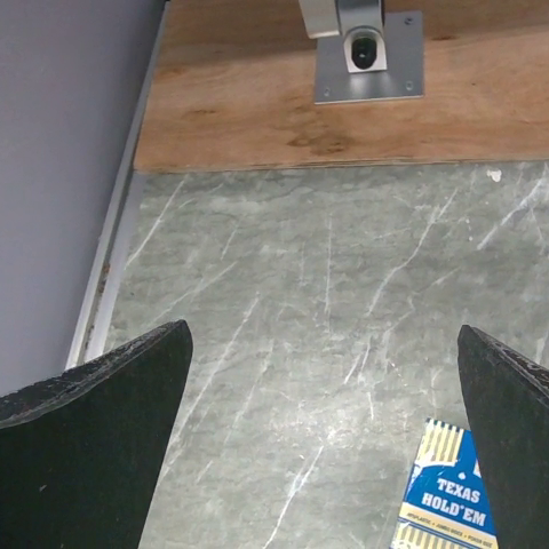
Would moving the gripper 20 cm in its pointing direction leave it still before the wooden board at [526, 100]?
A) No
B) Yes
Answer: B
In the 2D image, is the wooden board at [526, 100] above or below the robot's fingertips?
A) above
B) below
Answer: A
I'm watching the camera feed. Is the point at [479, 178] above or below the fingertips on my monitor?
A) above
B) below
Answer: A
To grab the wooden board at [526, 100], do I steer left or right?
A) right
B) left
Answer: A
